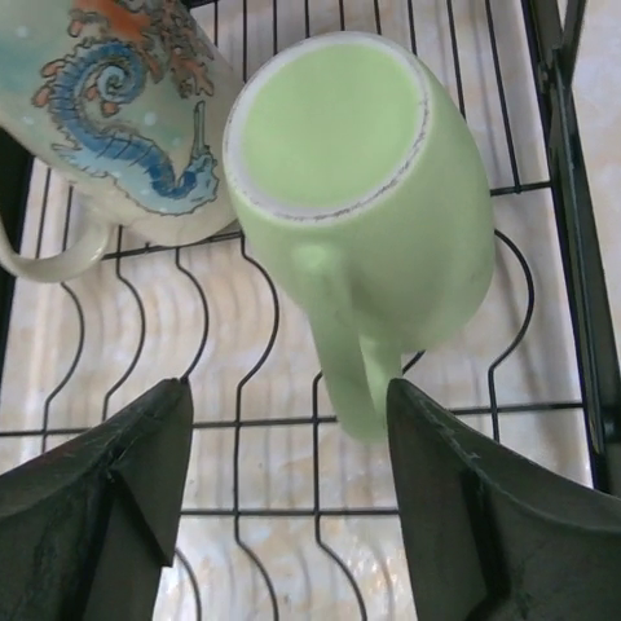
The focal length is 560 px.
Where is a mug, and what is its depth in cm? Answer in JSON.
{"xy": [355, 175], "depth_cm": 14.4}
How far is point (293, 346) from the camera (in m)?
0.269
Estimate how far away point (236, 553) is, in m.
0.252
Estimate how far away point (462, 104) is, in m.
0.269
